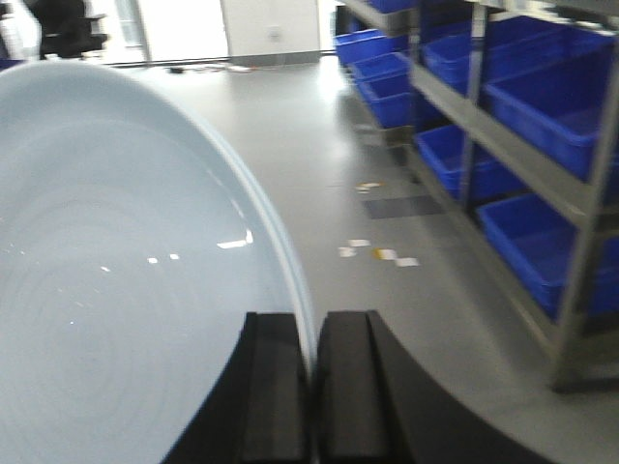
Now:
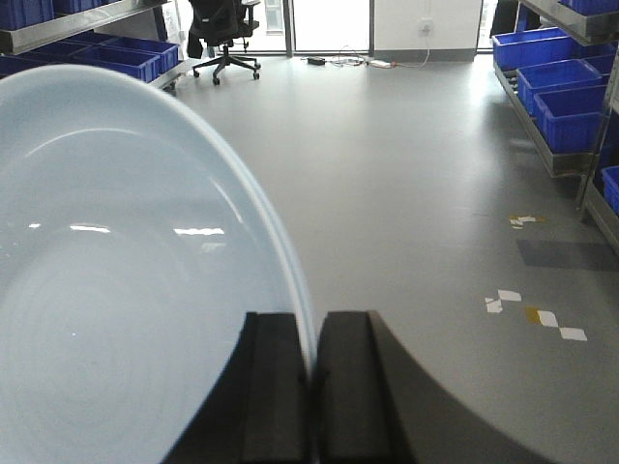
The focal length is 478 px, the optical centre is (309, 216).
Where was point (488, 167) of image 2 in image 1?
[340, 148]
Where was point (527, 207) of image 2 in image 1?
[371, 175]
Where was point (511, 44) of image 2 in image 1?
[347, 44]
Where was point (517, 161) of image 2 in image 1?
[363, 142]
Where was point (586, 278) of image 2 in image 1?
[416, 221]
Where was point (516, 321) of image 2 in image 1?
[367, 259]
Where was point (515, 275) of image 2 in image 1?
[365, 227]
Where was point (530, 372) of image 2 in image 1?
[378, 292]
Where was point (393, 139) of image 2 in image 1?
[257, 134]
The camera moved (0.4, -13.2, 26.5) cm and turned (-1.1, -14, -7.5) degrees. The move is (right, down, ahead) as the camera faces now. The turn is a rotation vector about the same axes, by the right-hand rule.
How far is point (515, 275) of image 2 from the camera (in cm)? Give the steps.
Match in image 1: (365, 227)
Lens distortion: small
Corrected for the turn = (365, 227) rotated by (1.1, 14, 7.5) degrees = (488, 234)
Parallax in y = 234 − 275 = -41 px
Pixels from centre = 234 − 216 = 18 px
Depth = (focal length × move down − pixels from centre × move ahead) ÷ parallax = (478 × (-13.2) − 18 × 26.5) ÷ (-41) = (-6309.6 − 477) ÷ (-41) = -6786.6 ÷ (-41) = 165.5 cm
